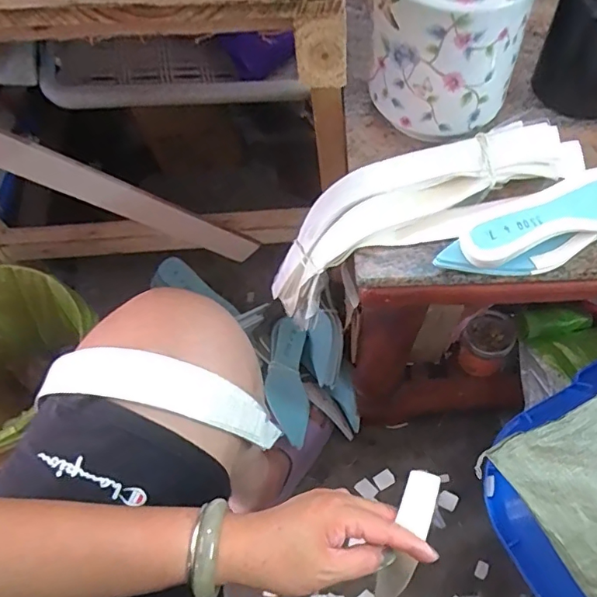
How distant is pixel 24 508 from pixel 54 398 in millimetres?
114

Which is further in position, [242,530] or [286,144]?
[286,144]

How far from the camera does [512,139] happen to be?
531 millimetres

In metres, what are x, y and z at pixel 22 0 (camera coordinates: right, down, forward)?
(-0.164, -0.177, 0.368)

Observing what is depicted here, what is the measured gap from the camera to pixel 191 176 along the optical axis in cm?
139.4

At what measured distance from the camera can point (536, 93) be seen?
630 mm

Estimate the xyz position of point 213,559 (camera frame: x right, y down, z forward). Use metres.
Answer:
(-0.057, 0.178, 0.334)

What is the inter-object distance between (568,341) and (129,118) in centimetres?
94.5

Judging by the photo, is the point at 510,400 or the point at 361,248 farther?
the point at 510,400

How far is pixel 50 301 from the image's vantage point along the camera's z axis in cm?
82.5

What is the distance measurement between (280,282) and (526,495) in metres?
0.35

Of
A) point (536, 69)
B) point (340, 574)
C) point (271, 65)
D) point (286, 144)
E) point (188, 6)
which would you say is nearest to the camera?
point (340, 574)

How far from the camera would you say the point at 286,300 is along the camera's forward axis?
58.8cm

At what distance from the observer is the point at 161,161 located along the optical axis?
1.31 metres

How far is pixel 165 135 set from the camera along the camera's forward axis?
120.8cm

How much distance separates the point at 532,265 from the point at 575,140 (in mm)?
177

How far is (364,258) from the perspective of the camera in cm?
51.8

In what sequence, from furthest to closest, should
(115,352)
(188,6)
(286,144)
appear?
(286,144)
(115,352)
(188,6)

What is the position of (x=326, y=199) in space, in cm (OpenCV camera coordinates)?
(3.2, -9.7, 54.2)

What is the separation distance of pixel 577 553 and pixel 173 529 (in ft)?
1.27

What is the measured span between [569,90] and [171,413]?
0.56 m

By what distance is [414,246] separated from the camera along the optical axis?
1.710 feet

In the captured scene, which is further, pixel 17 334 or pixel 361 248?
pixel 17 334
